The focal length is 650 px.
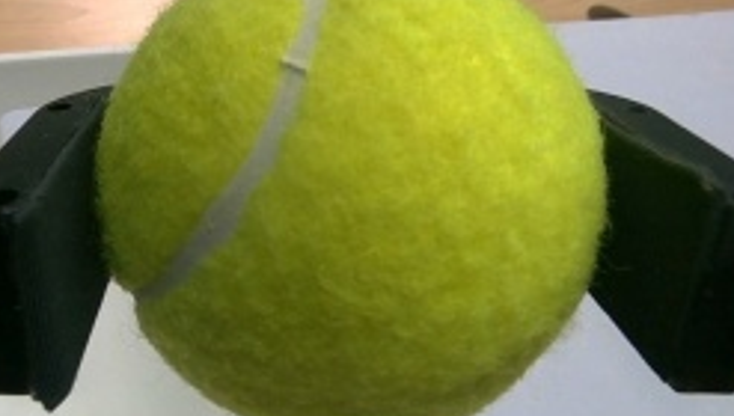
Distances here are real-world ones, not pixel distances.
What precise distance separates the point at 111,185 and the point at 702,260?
0.070 metres

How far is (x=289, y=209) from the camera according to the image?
56 mm

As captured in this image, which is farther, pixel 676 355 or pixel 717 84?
pixel 717 84

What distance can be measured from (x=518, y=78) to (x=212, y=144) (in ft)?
0.096

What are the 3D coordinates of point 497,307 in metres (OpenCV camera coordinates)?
(0.012, 0.009, 0.063)

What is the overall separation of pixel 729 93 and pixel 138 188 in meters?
0.504

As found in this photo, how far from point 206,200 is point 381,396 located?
2.6cm

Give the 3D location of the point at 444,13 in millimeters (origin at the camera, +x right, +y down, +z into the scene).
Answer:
(7, -18, 61)

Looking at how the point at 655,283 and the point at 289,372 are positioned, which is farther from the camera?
the point at 655,283

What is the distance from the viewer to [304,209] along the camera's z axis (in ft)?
0.184

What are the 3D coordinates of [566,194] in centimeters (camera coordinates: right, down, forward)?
(1.9, -0.1, 6.6)

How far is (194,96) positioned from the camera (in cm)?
5.9

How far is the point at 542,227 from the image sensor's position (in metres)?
0.064

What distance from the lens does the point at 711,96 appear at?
1.542 feet

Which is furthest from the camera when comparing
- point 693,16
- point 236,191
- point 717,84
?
point 693,16

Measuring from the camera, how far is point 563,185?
0.066 m

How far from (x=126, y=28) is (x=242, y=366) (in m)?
0.356

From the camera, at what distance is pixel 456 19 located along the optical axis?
0.061 m

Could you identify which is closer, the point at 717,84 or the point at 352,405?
the point at 352,405

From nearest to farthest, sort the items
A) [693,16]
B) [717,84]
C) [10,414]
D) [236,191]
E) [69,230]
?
[236,191], [69,230], [10,414], [717,84], [693,16]

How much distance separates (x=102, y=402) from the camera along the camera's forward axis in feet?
0.744

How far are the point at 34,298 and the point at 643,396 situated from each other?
0.952 feet

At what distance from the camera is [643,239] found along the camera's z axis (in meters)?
0.091
